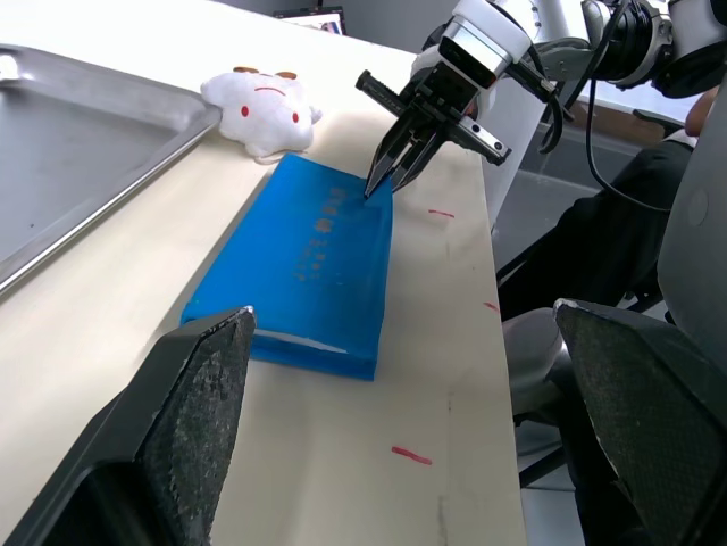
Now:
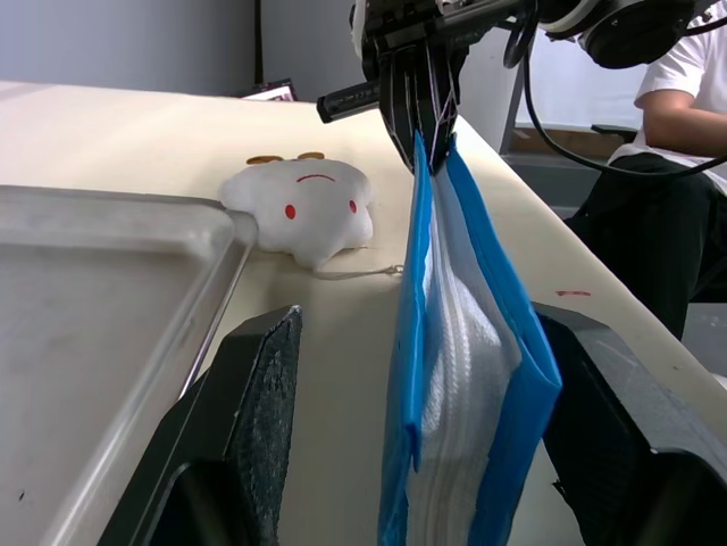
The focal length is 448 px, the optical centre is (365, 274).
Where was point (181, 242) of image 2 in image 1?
[170, 120]
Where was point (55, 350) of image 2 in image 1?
[65, 167]
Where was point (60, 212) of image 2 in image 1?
[90, 81]
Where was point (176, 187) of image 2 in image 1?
[185, 82]
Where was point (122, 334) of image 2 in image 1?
[109, 167]
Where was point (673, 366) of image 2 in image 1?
[469, 268]
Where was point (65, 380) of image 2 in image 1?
[67, 183]
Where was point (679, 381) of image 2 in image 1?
[465, 275]
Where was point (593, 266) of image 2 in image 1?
[472, 202]
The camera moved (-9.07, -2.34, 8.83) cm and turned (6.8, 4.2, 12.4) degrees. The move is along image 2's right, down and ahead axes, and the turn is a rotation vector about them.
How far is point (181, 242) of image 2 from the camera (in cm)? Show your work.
In image 1: (170, 120)
Lens distortion: small
With the camera's turn undone = (170, 120) rotated by (-6.8, -4.2, -12.4) degrees = (112, 221)
Parallax in x = 112 - 181 = -69 px
Pixels from centre = 112 - 365 = -253 px
Depth = (focal length × move right - pixels from centre × move ahead) / parallax = (448 × (-9.07) - (-253) × 8.83) / (-69) = (-4063.36 - (-2233.99)) / (-69) = -1829.37 / (-69) = 26.5 cm
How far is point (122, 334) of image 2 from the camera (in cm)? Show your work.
In image 1: (109, 167)
Lens distortion: small
With the camera's turn undone = (109, 167) rotated by (-6.8, -4.2, -12.4) degrees = (56, 280)
Parallax in x = 56 - 122 = -66 px
Pixels from centre = 56 - 365 = -309 px
Depth = (focal length × move right - pixels from centre × move ahead) / parallax = (448 × (-9.07) - (-309) × 8.83) / (-66) = (-4063.36 - (-2728.47)) / (-66) = -1334.89 / (-66) = 20.2 cm
